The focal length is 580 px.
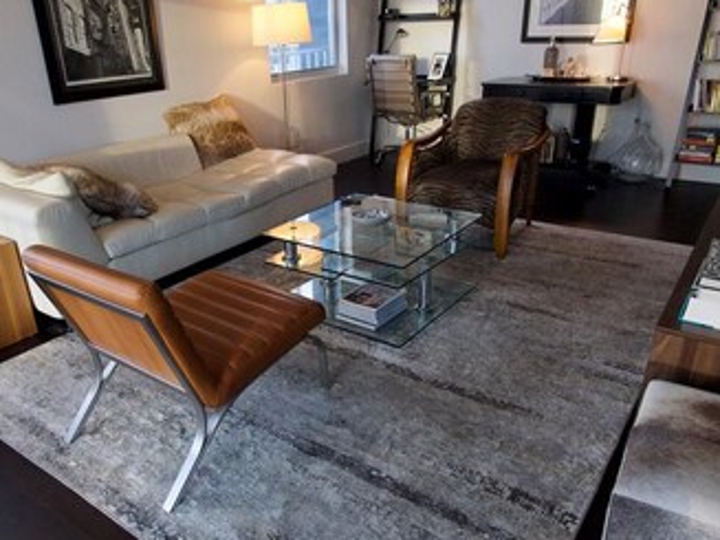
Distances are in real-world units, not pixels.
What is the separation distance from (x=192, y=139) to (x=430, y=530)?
3.04 m

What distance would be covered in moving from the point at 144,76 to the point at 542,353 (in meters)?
3.01

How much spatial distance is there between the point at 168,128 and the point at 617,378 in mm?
3119

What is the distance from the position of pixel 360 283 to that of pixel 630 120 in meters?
3.39

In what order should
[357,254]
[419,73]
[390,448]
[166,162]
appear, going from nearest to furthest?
[390,448]
[357,254]
[166,162]
[419,73]

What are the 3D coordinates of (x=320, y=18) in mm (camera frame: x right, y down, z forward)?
(-395, -2298, 5438)

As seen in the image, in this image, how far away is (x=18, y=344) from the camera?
2.58 meters

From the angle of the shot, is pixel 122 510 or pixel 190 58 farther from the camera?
pixel 190 58

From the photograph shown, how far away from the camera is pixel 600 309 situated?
2.82m

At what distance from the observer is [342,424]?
6.63 ft

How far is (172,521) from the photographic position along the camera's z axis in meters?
1.62

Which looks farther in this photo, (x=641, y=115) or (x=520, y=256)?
(x=641, y=115)

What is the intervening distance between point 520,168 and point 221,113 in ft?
6.76

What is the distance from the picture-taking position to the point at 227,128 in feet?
13.2

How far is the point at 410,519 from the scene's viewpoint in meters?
1.63

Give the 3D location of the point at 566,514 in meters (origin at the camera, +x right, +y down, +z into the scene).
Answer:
(0.58, 0.70, 1.66)

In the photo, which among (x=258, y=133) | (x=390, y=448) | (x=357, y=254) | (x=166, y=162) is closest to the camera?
(x=390, y=448)

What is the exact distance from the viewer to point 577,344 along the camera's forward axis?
8.27 ft

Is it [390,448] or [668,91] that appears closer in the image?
[390,448]

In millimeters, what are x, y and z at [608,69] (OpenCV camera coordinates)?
(2016, -1628, 5014)

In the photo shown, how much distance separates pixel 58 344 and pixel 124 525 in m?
1.27

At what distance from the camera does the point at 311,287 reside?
288 centimetres

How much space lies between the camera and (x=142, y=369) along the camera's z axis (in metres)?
1.70
